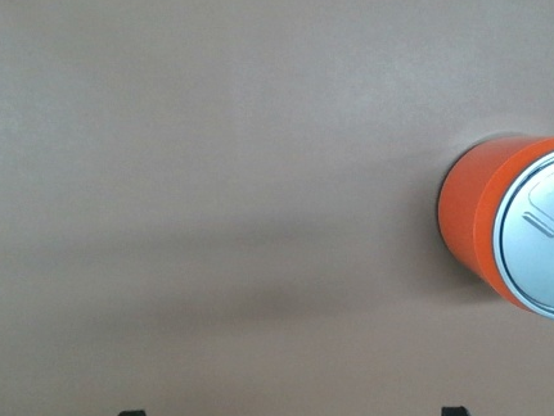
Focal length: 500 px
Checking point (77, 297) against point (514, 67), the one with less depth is point (514, 67).
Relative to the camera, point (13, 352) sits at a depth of 72 centimeters.
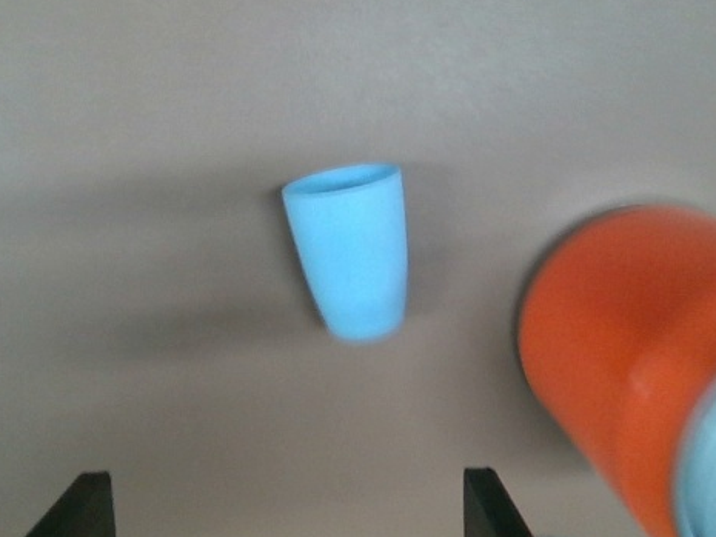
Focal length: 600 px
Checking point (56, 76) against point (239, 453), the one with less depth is point (56, 76).
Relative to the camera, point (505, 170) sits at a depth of 42 centimeters.
